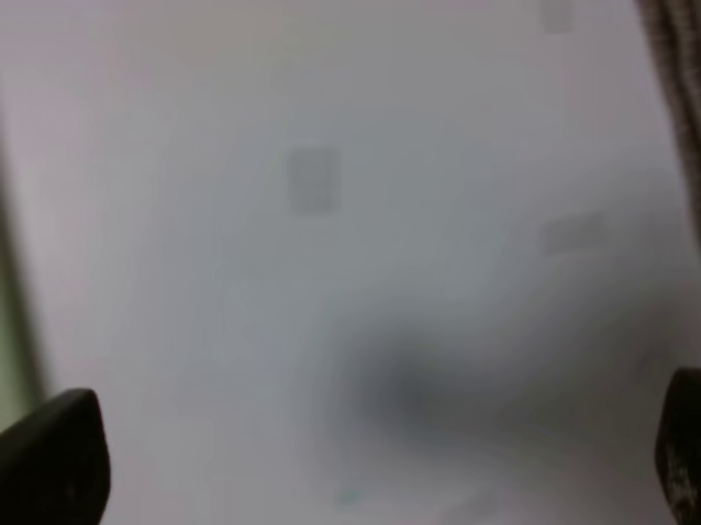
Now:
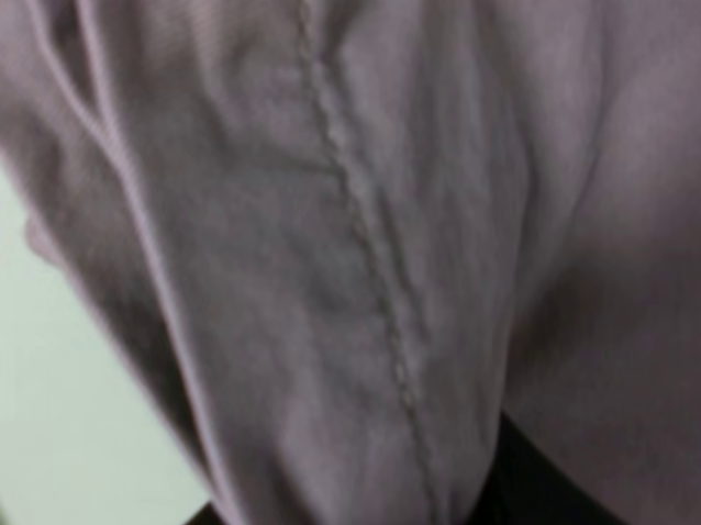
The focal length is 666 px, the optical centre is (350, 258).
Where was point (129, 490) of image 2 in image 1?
out of view
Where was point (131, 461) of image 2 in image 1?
out of view
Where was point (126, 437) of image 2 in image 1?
out of view
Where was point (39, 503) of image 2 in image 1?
out of view
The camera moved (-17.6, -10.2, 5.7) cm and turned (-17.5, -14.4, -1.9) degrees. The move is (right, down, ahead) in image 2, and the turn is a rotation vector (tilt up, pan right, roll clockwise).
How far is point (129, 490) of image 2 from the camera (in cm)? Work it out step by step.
In image 1: out of view, so can't triangulate
Depth by eye ≈ 26.4 cm
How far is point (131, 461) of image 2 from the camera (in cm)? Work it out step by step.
In image 1: out of view, so can't triangulate
Depth by eye ≈ 26.0 cm
